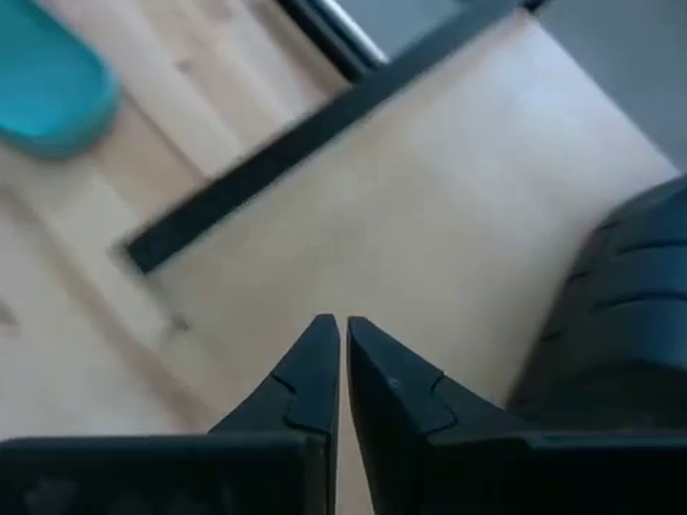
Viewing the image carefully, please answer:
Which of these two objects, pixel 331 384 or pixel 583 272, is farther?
pixel 583 272

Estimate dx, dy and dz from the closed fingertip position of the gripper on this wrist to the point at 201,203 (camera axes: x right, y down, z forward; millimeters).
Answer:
(-40, -32, 11)

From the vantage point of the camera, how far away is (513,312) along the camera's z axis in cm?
17.3

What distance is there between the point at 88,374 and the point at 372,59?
0.288 metres

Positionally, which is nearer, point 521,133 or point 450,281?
point 450,281

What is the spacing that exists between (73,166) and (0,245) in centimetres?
6.5

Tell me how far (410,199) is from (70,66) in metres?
0.244

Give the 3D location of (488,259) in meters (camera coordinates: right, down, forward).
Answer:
(0.053, 0.001, 0.177)

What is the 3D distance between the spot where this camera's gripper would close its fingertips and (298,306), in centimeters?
4.8

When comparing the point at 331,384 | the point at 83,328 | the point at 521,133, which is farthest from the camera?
the point at 83,328

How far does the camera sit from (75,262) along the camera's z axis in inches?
10.79

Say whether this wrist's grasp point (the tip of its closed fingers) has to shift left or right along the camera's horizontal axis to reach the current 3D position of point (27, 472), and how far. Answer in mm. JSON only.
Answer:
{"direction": "left", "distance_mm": 26}

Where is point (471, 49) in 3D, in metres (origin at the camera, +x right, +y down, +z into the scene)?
(0.054, -0.088, 0.201)

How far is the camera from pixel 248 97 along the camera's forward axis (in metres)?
0.334

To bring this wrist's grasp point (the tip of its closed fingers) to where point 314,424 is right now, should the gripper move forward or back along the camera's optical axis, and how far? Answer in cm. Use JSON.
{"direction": "back", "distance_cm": 4.9}

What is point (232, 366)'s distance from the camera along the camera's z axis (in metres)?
0.145

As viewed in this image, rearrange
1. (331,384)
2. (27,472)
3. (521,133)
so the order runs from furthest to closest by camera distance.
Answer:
1. (521,133)
2. (331,384)
3. (27,472)

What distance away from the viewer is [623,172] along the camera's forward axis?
0.206 m

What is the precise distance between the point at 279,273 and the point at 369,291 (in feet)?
0.104

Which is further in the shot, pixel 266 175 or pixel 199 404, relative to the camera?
pixel 199 404

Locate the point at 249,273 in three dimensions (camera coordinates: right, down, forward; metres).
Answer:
(-0.031, 0.005, 0.153)

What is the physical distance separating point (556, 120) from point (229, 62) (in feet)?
0.772

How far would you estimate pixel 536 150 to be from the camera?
0.645 feet

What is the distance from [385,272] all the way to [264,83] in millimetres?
232

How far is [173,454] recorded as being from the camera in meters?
0.034

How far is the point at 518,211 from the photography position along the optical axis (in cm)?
18.6

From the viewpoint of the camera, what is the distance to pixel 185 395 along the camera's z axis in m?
0.271
